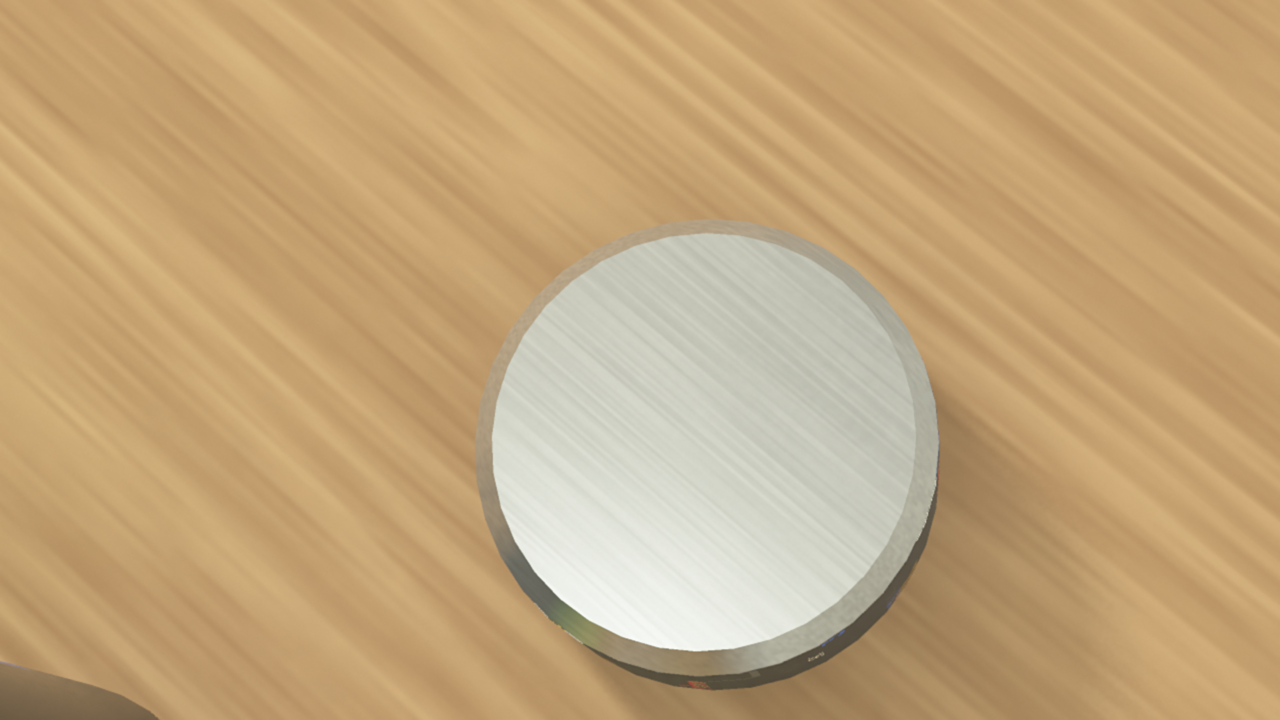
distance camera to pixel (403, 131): 462 mm
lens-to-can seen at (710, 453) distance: 402 mm
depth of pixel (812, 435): 400 mm
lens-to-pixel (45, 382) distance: 459 mm
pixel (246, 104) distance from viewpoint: 468 mm
